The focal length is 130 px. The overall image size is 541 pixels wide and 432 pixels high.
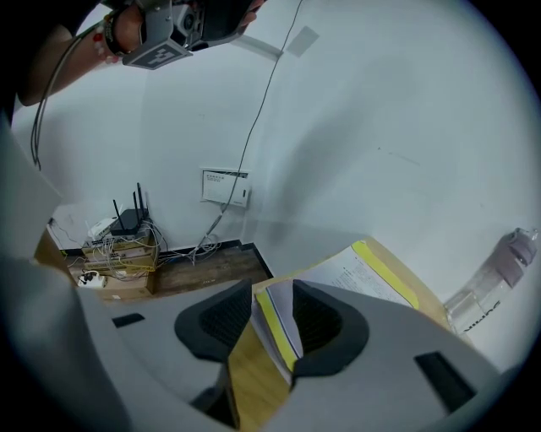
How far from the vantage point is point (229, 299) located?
0.072 meters

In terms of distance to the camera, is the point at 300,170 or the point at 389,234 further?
the point at 300,170

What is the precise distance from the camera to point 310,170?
21.19 inches

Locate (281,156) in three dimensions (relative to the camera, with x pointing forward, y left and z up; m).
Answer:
(0.708, -0.053, 0.357)

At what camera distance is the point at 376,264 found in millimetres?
197

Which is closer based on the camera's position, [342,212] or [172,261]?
[342,212]

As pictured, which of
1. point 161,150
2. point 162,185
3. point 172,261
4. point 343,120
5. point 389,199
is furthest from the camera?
point 172,261

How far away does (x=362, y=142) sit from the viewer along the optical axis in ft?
1.096

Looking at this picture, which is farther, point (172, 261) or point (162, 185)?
point (172, 261)

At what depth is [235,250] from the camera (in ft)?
3.524

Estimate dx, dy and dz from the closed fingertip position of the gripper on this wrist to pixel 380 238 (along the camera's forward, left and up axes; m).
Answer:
(0.213, -0.340, -0.012)

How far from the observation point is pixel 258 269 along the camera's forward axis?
0.988 metres

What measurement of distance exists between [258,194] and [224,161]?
1.049 ft

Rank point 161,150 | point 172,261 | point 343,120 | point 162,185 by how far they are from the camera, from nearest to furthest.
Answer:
point 343,120, point 161,150, point 162,185, point 172,261

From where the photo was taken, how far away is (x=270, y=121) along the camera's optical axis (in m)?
0.671

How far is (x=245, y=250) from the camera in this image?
1.097 meters

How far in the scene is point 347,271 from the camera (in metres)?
0.174

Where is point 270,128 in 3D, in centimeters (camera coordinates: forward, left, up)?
(69.2, 1.2, 54.5)

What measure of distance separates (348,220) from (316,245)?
0.618ft

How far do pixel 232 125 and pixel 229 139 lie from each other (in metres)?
0.084

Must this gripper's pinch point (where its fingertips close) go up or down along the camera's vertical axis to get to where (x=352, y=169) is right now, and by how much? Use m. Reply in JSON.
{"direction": "up", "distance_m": 0.218}

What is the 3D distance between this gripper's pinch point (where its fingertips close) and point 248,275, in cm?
94.0

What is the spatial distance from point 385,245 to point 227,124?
0.893 metres

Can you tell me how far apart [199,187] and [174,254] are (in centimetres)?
54.8

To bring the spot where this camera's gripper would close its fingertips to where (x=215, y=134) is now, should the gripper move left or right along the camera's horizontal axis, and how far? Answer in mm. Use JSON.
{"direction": "left", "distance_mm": 305}

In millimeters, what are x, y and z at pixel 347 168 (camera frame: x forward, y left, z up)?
(397, -264, 173)

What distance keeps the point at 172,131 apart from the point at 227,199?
0.509 metres
